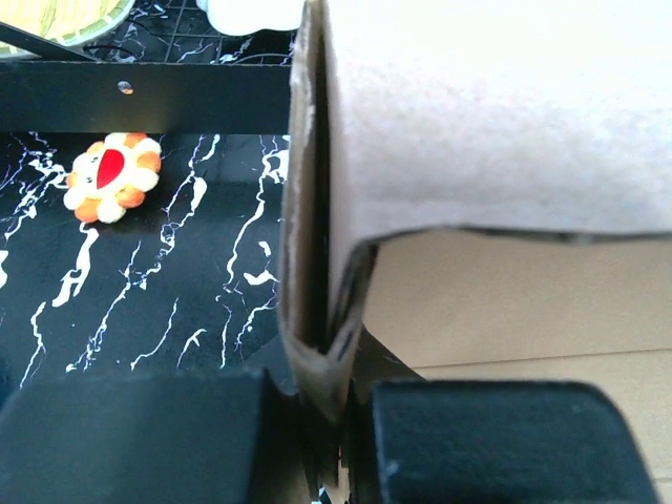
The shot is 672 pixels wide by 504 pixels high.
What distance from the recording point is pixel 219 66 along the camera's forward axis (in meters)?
0.216

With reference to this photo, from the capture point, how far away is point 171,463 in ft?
0.100

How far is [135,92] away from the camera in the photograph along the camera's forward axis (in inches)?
9.16

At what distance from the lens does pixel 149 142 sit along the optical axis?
261mm

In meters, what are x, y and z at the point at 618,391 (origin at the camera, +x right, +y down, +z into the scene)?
(0.140, 0.067, 0.202)

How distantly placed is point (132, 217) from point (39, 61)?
0.095 meters

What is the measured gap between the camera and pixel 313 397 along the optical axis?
6.0 centimetres

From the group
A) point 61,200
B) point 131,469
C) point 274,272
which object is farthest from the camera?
point 61,200

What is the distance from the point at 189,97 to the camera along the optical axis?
0.234 meters

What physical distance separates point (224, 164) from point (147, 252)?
0.079 m

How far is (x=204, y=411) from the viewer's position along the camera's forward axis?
3.3 cm

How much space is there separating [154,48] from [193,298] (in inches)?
9.36

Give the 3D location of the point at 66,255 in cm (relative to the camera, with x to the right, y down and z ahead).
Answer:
(-16.3, 0.0, 24.4)

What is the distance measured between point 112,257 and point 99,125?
0.085 metres

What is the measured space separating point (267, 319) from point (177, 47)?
0.259m

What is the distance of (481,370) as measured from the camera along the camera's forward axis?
0.202m

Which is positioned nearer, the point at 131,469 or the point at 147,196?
the point at 131,469

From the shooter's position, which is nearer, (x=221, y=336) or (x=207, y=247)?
(x=221, y=336)

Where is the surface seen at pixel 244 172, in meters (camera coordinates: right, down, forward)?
(-0.063, -0.056, 0.277)

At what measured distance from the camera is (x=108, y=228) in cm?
25.4

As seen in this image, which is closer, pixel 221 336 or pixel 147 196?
pixel 221 336

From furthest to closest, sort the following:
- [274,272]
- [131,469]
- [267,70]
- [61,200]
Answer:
1. [61,200]
2. [274,272]
3. [267,70]
4. [131,469]

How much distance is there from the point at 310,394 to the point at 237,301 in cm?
17.9
